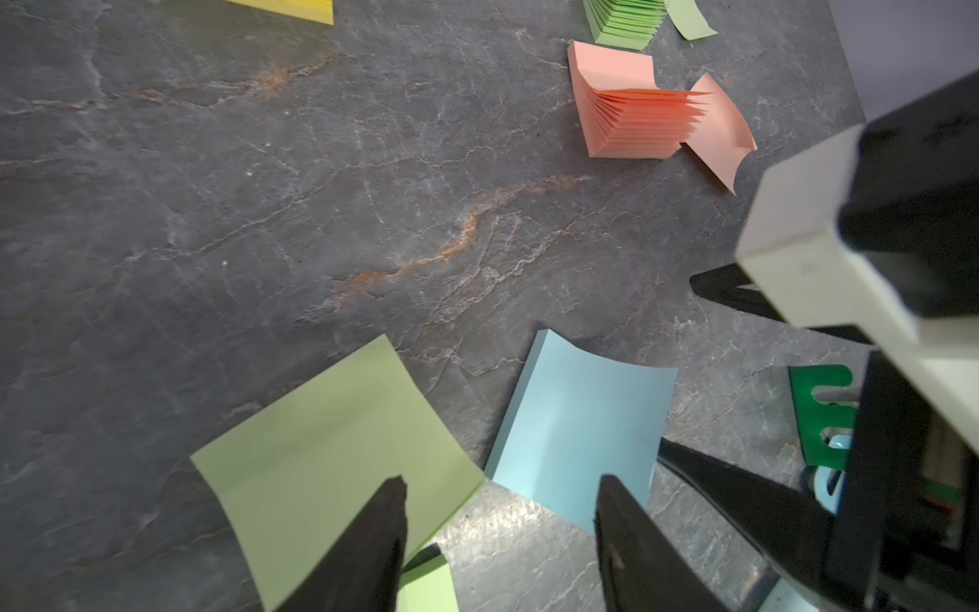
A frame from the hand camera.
Q1. The gripper won't move. Which way, right or left in this image, does the curled light green page @ x=698, y=26 have to travel to get in line with it?
A1. left

Q2. Judging by the camera view, is the thick light blue paper block @ x=589, y=406 farther away than 4 cm from the gripper's fingertips, straight-line? (yes/no)
A2. Yes

Q3. Seen from the camera, does the thick light blue paper block @ x=589, y=406 have to move closer or farther to get over to the curled light green page @ x=698, y=26?
A3. farther

Q4. Gripper should back off from the curled light green page @ x=698, y=26. Down or up in the image?
A4. down

